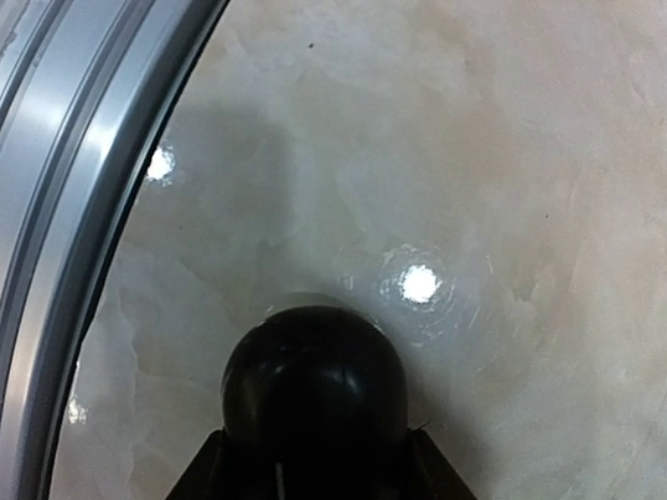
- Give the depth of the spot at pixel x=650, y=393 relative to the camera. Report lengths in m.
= 0.104
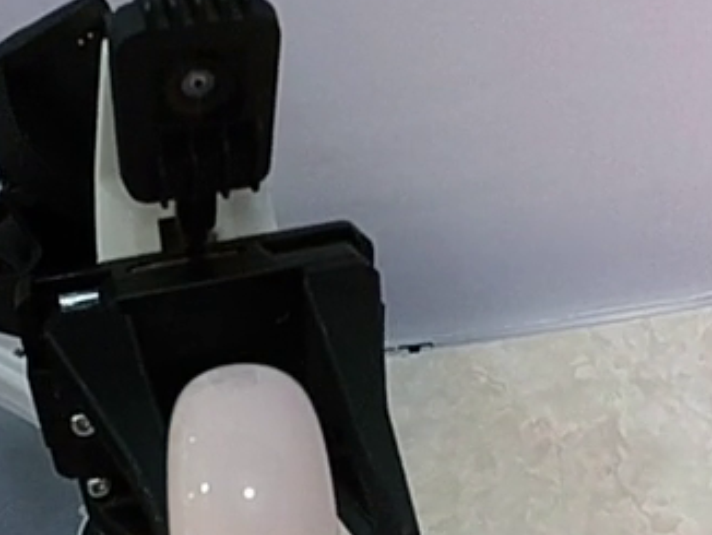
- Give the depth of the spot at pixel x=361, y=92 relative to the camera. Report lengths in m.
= 0.500
